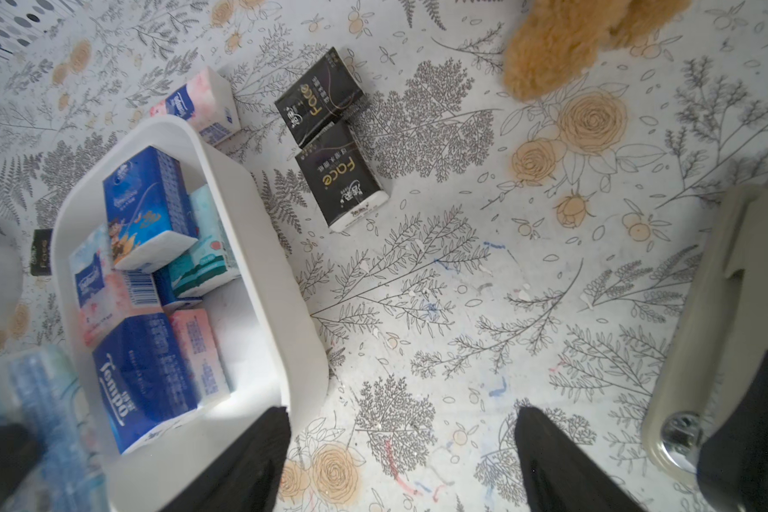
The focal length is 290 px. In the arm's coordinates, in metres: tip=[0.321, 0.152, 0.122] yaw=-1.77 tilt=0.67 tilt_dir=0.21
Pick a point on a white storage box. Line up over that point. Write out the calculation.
White storage box: pixel (272, 356)
Where the gripper would land: (450, 362)
Gap right in the image ≈ -0.087 m
Gap up in the image ≈ 0.009 m
Image right, in the arm's axes = (cos(yaw), sin(yaw)) = (cos(-1.77), sin(-1.77)) = (-0.198, -0.980)
Image up, in the arm's axes = (-sin(yaw), cos(yaw)) = (0.980, -0.198)
Move = gap right * image right + gap up * image up = -0.087 * (-0.198, -0.980) + 0.009 * (0.980, -0.198) = (0.026, 0.083) m
Target = tip + move = (0.321, 0.152) + (0.026, 0.083) = (0.347, 0.235) m
Distance to move = sqrt(0.026^2 + 0.083^2) = 0.087 m
Lined up already (within 0.02 m)? 0.087 >= 0.02, so no
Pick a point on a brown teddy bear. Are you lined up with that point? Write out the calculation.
Brown teddy bear: pixel (562, 35)
Where the gripper would land: (450, 362)
Gap right in the image ≈ 0.070 m
Gap up in the image ≈ 0.173 m
Image right, in the arm's axes = (cos(yaw), sin(yaw)) = (cos(-1.77), sin(-1.77)) = (-0.198, -0.980)
Image up, in the arm's axes = (-sin(yaw), cos(yaw)) = (0.980, -0.198)
Move = gap right * image right + gap up * image up = 0.070 * (-0.198, -0.980) + 0.173 * (0.980, -0.198) = (0.156, -0.103) m
Target = tip + move = (0.321, 0.152) + (0.156, -0.103) = (0.477, 0.049) m
Distance to move = sqrt(0.156^2 + (-0.103)^2) = 0.187 m
Lined up (within 0.02 m)? 0.187 >= 0.02, so no
